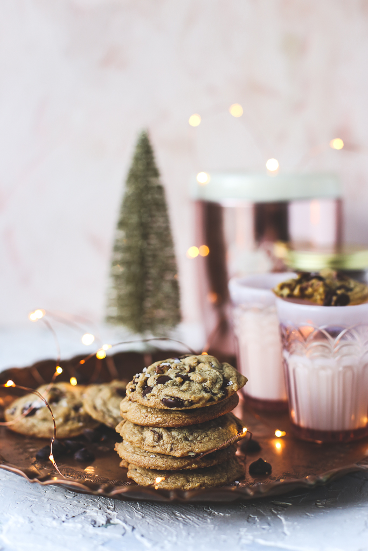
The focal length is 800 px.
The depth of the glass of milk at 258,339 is 60.6cm.
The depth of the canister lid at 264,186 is 69.9cm.
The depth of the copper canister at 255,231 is 70.2cm.
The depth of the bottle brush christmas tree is 71.3cm.
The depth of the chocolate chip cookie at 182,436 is 48.5cm.
